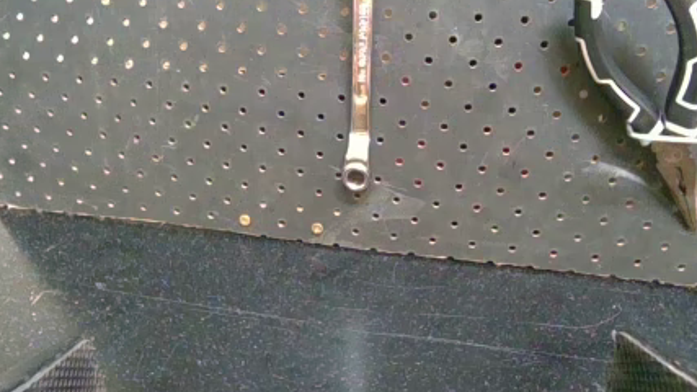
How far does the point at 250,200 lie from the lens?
14.63 inches

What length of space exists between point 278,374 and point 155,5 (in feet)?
0.775

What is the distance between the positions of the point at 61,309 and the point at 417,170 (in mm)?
235

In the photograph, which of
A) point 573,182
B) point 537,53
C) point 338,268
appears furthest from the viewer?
point 338,268

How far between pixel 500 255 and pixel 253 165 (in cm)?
17.6

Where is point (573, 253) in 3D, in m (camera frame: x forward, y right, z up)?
(0.346, 0.146, -0.037)

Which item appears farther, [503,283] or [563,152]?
[503,283]

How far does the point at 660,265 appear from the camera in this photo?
0.339 m

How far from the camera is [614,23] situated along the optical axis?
29.1 cm

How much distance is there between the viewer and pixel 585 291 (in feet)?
1.109

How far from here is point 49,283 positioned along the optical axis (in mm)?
339

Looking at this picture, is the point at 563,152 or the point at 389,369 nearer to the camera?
the point at 389,369

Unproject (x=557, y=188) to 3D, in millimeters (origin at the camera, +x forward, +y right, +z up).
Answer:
(332, 131, 5)

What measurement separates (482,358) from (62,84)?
12.84 inches

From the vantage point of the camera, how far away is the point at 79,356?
9.4cm

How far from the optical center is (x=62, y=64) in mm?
356

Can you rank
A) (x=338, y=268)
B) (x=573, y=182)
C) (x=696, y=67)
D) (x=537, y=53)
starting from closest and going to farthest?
(x=696, y=67), (x=537, y=53), (x=573, y=182), (x=338, y=268)

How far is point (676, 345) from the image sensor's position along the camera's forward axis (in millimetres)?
303

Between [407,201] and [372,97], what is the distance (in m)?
0.073

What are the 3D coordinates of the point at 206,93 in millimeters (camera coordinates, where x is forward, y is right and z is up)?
(346, -94, 68)

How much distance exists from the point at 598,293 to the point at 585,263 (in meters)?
0.020

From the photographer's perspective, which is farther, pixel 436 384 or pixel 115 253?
pixel 115 253

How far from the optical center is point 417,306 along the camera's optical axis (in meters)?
0.326
